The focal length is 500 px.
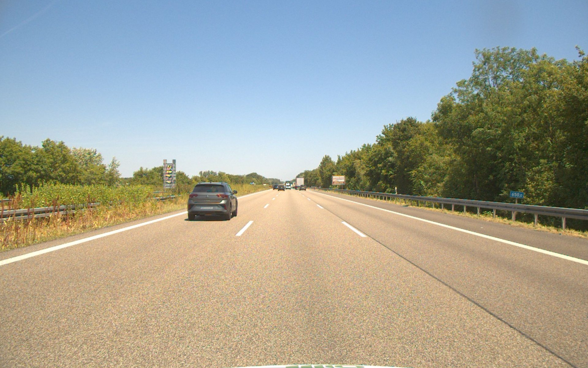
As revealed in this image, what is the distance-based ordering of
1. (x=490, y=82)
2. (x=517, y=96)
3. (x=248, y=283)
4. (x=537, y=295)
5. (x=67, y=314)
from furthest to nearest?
(x=490, y=82) → (x=517, y=96) → (x=248, y=283) → (x=537, y=295) → (x=67, y=314)

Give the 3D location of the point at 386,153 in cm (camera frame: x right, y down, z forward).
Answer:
(1259, -402, 6746)

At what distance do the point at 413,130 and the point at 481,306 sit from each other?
50.2 metres

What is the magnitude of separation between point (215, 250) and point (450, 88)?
91.9ft

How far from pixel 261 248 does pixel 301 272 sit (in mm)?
3422

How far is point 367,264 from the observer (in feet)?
31.2

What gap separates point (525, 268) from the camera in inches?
361

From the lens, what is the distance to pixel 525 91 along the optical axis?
31.3m

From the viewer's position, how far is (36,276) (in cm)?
809

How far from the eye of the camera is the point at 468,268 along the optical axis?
9.13 metres

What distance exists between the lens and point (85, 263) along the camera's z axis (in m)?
9.40

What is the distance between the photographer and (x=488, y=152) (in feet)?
104

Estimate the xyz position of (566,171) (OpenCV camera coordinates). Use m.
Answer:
(12.73, -0.57, 22.99)

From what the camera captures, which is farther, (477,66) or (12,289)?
(477,66)

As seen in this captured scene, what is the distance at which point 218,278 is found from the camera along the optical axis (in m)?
7.96

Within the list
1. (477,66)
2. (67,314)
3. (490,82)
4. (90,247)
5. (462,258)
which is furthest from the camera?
(490,82)

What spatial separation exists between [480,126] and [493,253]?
23767 mm

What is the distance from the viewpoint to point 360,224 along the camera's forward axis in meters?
19.0

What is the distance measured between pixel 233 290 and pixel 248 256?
331 cm

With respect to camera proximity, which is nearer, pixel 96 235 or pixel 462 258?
pixel 462 258

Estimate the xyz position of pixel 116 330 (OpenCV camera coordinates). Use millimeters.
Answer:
(-1869, 1462, 5229)

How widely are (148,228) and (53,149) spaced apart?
198 feet

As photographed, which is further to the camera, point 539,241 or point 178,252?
point 539,241
